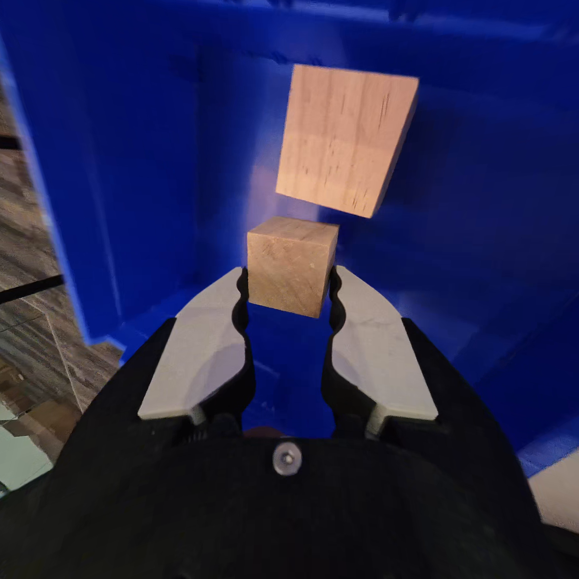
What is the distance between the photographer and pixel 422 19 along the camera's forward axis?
80mm

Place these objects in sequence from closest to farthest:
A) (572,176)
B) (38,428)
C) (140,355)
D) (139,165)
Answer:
(140,355) < (572,176) < (139,165) < (38,428)

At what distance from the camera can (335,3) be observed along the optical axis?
85 millimetres

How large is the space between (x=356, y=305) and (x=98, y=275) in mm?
172

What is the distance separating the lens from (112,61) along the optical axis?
124 mm

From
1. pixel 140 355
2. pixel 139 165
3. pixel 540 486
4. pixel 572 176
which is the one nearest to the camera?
pixel 140 355

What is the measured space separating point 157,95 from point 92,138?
49mm

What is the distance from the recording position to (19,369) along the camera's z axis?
3566 millimetres

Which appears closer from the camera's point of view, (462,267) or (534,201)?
(534,201)

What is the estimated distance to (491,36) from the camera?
0.261 ft

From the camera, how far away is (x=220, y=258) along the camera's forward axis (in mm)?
226

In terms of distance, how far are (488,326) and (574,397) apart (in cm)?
5.1

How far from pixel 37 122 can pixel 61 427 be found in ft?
15.14

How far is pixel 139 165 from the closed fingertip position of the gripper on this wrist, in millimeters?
120

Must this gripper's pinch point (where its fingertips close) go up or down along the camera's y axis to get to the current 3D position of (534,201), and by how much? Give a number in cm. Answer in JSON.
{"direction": "up", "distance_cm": 3.5}

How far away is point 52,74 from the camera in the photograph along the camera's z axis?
109 mm

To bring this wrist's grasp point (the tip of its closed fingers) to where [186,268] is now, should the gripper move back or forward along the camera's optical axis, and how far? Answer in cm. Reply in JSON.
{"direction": "forward", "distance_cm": 9.1}

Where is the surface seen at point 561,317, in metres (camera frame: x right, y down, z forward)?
(0.155, 0.016, 0.138)

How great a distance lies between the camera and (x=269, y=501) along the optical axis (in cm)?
4.3

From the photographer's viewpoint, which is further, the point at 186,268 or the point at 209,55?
the point at 186,268

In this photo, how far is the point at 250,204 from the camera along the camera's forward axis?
19.1 centimetres

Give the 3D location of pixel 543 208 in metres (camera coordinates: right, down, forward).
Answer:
(0.130, -0.041, 0.124)

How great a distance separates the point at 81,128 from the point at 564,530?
43.3 cm

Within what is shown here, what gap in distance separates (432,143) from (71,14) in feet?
0.59

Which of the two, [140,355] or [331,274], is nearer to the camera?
[140,355]

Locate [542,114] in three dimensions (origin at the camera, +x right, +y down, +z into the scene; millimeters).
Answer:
(116, -80, 111)

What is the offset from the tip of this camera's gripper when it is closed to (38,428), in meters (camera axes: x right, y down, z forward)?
(-3.190, 1.773, 2.947)
